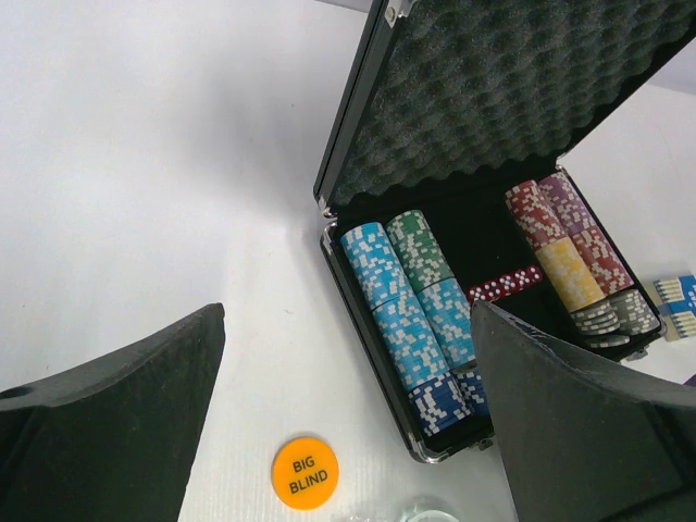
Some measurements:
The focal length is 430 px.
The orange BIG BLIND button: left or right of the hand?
left
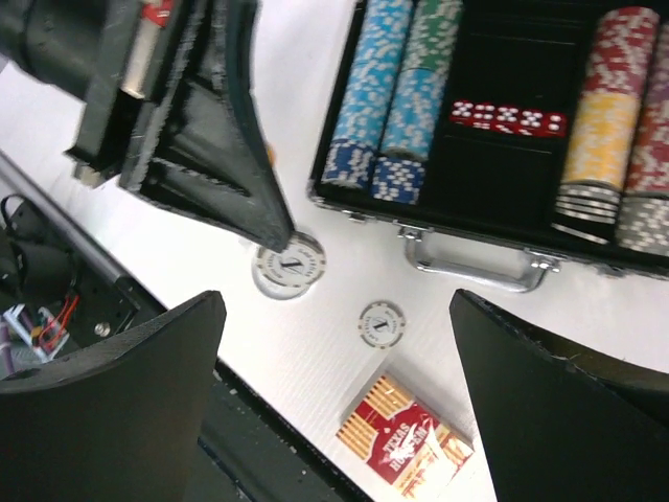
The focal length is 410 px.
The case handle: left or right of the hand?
right
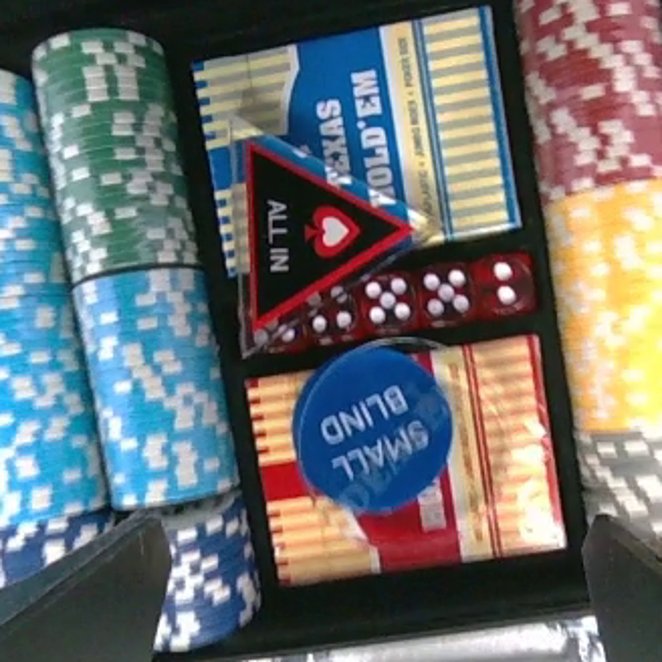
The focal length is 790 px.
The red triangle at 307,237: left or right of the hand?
left
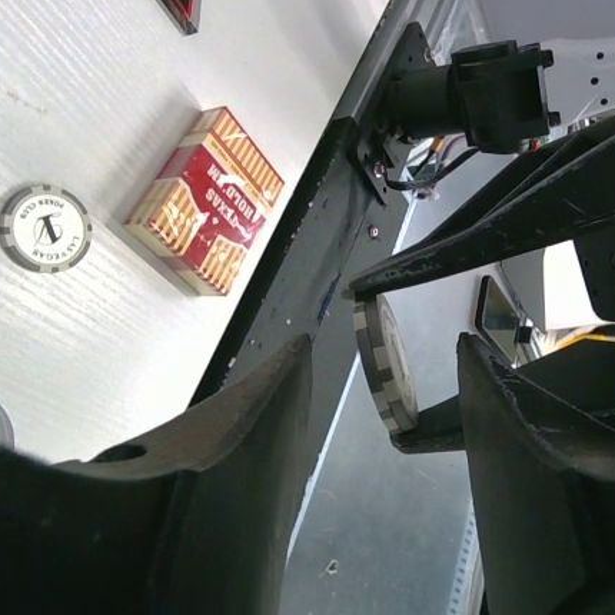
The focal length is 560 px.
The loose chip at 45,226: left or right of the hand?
left
